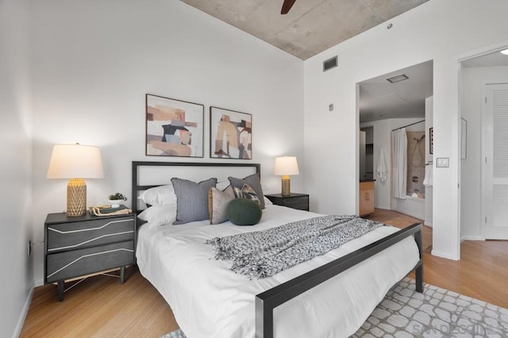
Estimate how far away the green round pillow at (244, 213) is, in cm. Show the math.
Edge pixels: (225, 211), (262, 211)
Actual span: about 33.5 cm
Span in pixels = 262 - 225 = 37 px
Focal length: about 230 px
Depth = focal length * actual span / span in pixels = 230 * 33.5 / 37 = 208.2 cm
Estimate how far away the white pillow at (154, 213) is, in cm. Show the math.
Edge pixels: (137, 217), (176, 213)
Actual span: about 37.8 cm
Span in pixels = sqrt((176 - 137)^2 + (217 - 213)^2) = 39 px
Depth = focal length * actual span / span in pixels = 230 * 37.8 / 39 = 222.9 cm
